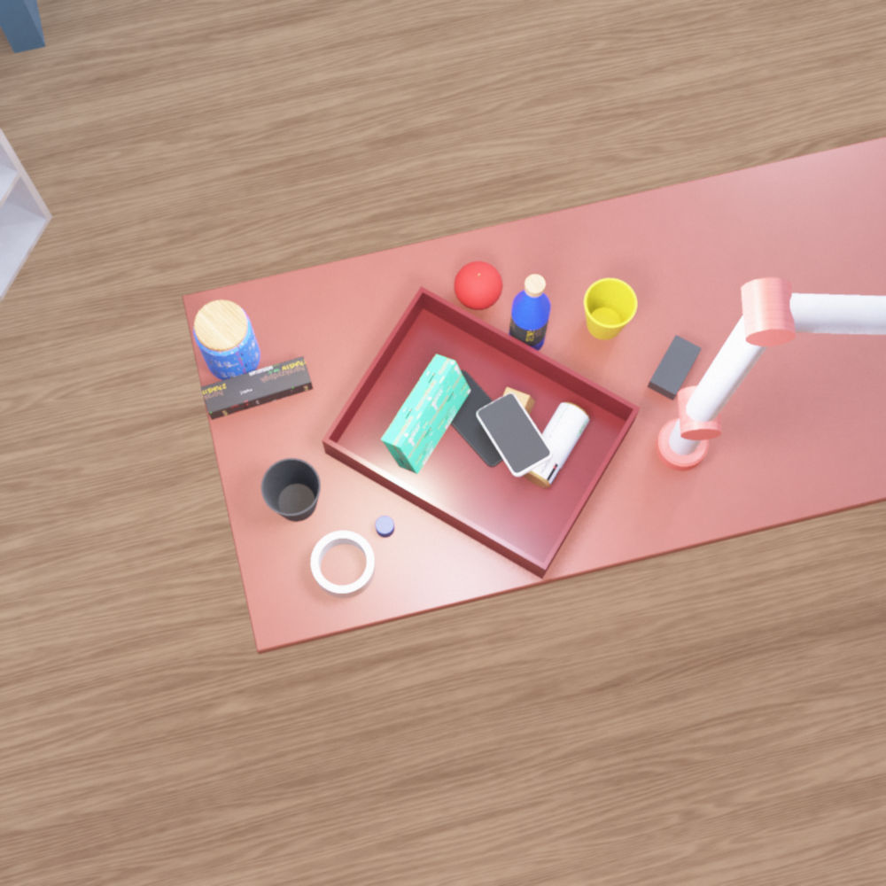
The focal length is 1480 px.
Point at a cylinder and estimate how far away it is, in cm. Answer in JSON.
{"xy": [384, 526], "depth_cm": 231.3}
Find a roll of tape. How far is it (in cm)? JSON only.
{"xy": [339, 540], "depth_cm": 230.9}
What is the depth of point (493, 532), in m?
2.337
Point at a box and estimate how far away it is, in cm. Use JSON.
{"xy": [426, 414], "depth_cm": 229.0}
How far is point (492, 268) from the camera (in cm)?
240.0
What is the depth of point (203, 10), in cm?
364.3
